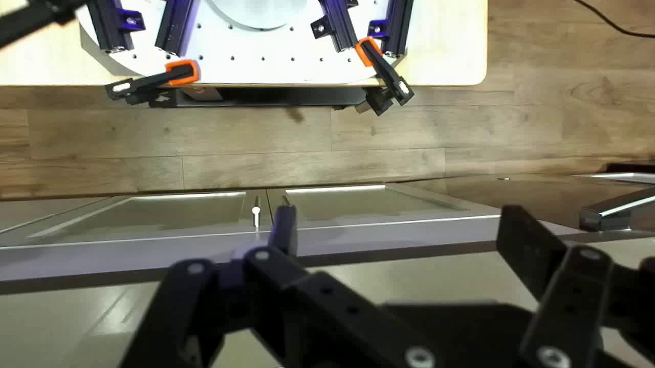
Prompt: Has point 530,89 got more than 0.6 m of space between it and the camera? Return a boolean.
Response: true

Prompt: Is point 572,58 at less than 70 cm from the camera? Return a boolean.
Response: false

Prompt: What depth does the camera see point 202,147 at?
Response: It's 123.1 cm away.

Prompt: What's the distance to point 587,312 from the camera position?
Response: That's 8.4 cm.

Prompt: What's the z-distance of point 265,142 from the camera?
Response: I'd say 127.3 cm.

